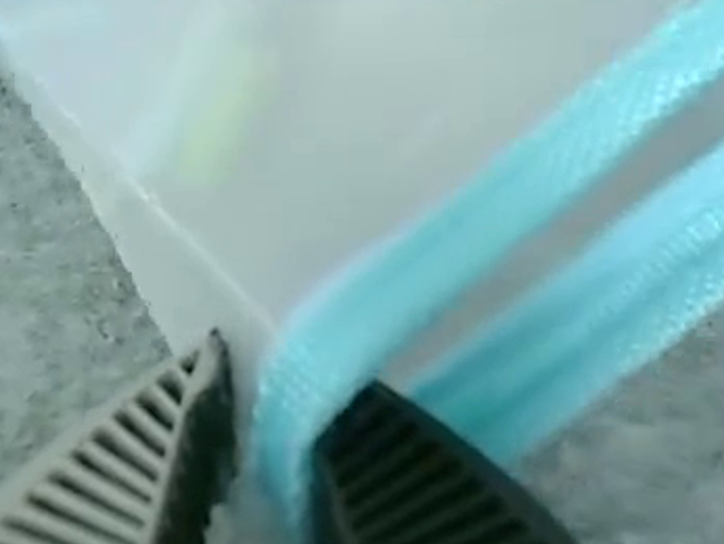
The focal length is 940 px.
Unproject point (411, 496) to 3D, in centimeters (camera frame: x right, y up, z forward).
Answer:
(0.5, -2.2, 9.6)

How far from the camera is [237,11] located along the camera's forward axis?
229mm

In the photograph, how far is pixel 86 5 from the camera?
24.1cm

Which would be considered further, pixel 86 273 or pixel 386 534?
pixel 86 273

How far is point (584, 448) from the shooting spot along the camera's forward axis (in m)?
0.189

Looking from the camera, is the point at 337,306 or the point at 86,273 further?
the point at 86,273

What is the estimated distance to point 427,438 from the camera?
10.5 centimetres

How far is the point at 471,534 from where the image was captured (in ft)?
0.296

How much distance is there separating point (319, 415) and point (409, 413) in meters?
0.010

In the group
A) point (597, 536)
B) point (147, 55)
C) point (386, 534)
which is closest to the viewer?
point (386, 534)

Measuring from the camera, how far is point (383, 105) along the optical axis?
21.4 centimetres

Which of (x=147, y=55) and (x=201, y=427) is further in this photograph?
(x=147, y=55)

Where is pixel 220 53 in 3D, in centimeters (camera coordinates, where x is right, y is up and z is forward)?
(-3.4, 5.2, 22.2)

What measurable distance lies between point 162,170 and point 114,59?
1.56 inches

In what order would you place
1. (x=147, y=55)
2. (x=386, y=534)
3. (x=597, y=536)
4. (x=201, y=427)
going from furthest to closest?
(x=147, y=55)
(x=597, y=536)
(x=201, y=427)
(x=386, y=534)

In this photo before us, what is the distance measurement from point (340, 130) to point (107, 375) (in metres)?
0.073

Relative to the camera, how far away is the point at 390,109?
8.40 inches

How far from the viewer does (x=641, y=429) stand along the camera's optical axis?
0.190 metres

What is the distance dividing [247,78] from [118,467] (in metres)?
0.134

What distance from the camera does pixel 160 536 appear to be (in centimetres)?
9.2

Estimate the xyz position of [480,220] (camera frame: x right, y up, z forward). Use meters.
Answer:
(0.014, 0.006, 0.114)

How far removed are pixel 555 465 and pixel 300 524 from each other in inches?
3.46

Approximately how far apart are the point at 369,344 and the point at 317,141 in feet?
0.351
